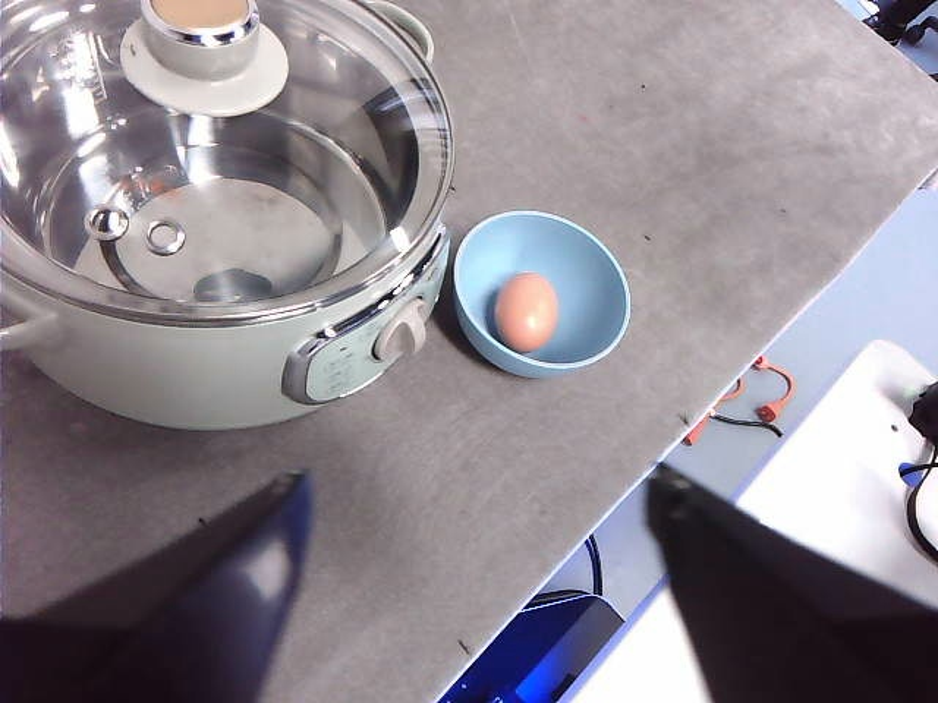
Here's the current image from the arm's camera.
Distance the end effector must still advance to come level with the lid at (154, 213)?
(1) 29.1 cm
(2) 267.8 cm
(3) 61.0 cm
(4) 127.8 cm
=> (1)
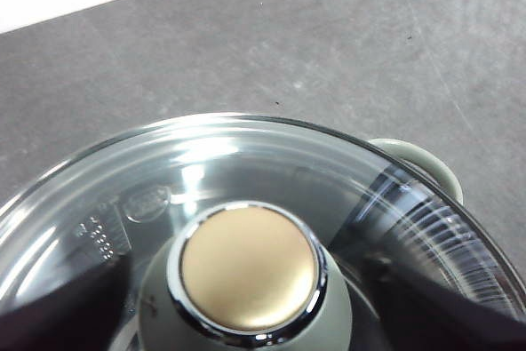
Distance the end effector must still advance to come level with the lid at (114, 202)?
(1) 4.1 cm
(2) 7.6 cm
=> (2)
